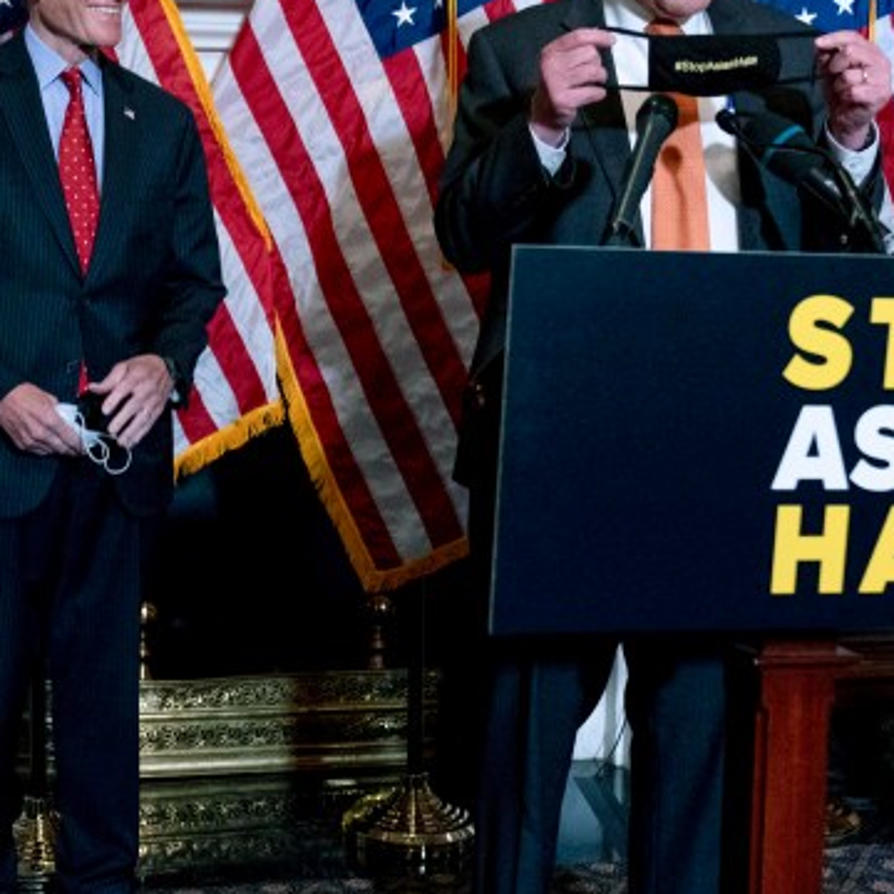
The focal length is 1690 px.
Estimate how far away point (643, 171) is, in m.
1.56
